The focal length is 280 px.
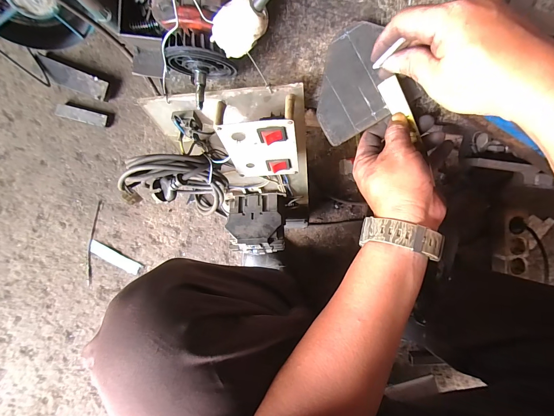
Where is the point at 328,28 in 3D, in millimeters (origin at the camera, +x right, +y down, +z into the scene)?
(59, -206, 321)

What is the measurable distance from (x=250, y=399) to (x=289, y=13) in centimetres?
40.0

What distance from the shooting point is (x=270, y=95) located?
1.024 feet

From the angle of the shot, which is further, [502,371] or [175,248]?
[175,248]

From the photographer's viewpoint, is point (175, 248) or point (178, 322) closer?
point (178, 322)

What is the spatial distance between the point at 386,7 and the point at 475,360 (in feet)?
1.623

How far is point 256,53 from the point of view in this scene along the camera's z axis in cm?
33.2

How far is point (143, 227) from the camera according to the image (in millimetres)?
681

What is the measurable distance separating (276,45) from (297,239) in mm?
424

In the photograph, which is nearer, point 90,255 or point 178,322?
point 178,322

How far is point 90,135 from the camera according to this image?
0.666 meters

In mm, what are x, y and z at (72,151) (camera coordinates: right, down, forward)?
(-492, -136, 674)

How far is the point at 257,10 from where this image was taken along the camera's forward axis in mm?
216

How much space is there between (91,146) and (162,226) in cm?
25.2

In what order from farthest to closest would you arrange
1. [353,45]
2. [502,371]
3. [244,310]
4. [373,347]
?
[502,371] → [353,45] → [244,310] → [373,347]

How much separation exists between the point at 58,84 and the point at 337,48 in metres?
0.664

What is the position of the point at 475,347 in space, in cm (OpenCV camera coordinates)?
(30.0, 21.2, 42.5)

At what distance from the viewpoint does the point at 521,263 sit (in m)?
0.590

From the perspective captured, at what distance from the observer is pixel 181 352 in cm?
20.7

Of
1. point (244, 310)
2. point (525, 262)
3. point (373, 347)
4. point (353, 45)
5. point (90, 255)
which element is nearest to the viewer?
point (373, 347)

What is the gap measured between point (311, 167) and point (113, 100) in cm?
48.0

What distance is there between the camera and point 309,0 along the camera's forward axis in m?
0.319

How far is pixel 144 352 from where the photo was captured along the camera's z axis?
0.661 feet
